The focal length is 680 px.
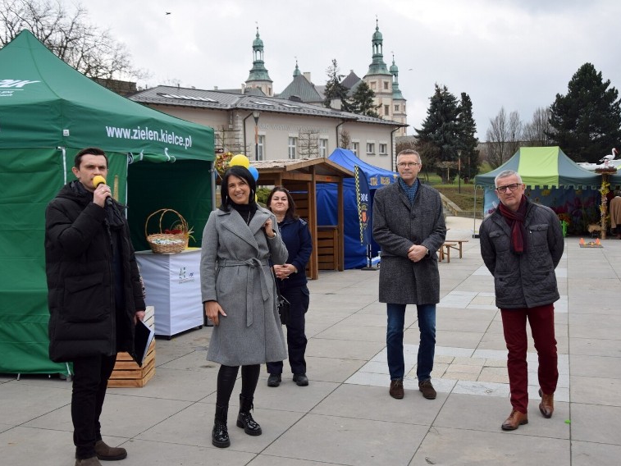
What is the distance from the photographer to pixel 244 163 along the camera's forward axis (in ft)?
20.4

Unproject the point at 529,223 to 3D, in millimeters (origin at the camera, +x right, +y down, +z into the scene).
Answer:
(1509, -65, 4700)

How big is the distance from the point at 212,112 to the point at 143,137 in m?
37.8

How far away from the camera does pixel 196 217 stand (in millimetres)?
9175

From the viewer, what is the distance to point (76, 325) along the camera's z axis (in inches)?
149

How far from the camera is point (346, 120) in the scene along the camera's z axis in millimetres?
54509

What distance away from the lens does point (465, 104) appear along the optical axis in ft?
231

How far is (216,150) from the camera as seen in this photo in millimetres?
10222

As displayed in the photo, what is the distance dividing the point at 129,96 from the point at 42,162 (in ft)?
122

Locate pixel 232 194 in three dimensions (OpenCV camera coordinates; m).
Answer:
(-0.50, -0.25, 4.39)

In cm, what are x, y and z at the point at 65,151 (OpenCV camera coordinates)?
(-216, -72, 599)

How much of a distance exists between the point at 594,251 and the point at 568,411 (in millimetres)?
16124

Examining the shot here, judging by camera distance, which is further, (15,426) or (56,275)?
(15,426)

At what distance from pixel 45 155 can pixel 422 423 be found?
12.7 feet

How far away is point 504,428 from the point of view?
455 cm

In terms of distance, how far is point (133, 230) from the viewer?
9836mm

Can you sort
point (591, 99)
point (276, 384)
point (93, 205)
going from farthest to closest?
point (591, 99)
point (276, 384)
point (93, 205)

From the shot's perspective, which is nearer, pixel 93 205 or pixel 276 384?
pixel 93 205

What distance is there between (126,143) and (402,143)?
6979 centimetres

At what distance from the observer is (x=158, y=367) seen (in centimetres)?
655

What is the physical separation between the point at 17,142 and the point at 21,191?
43cm

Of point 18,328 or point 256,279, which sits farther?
point 18,328

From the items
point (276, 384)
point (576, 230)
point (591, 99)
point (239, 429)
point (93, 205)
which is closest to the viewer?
point (93, 205)
